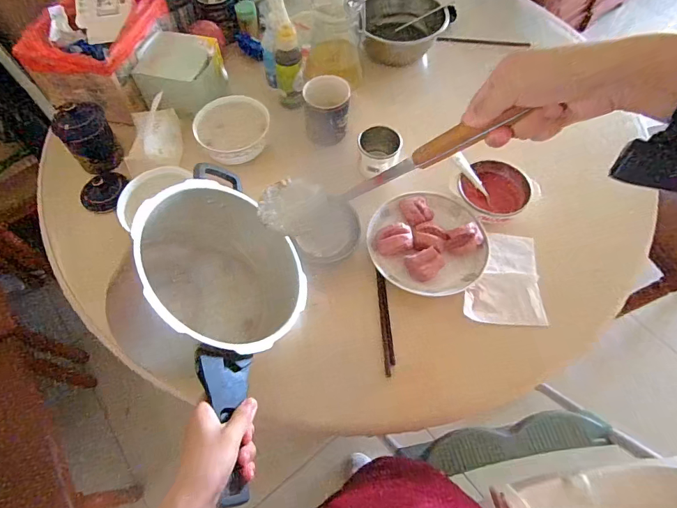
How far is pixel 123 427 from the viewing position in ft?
3.998

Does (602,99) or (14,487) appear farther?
(14,487)

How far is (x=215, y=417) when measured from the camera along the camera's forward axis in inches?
15.42

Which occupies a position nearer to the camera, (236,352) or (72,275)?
(236,352)

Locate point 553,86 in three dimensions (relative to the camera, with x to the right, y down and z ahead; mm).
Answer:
(155, -124, 308)

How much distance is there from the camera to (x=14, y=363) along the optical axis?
1.114 metres

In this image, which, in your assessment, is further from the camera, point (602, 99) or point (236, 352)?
point (236, 352)

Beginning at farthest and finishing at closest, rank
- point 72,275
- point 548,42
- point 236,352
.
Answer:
point 548,42 → point 72,275 → point 236,352

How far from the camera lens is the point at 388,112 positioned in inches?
40.54

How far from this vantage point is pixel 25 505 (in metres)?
1.041

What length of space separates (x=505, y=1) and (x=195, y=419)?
46.11 inches

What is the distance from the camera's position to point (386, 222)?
2.276ft

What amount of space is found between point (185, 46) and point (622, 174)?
783 mm

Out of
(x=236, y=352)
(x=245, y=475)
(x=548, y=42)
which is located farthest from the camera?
(x=548, y=42)

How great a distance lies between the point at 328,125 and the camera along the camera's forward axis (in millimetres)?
770

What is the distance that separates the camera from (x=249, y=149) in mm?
740

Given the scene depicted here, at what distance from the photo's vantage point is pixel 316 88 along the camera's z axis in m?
0.734

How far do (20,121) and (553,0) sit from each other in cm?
190.4

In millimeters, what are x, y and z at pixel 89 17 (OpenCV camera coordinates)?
(-505, -479, 731)

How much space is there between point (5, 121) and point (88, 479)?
1.037 metres

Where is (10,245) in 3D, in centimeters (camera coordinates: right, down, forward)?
(-100.1, -2.4, 110.5)

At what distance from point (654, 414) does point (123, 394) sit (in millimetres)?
1640

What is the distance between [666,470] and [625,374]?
0.794 meters
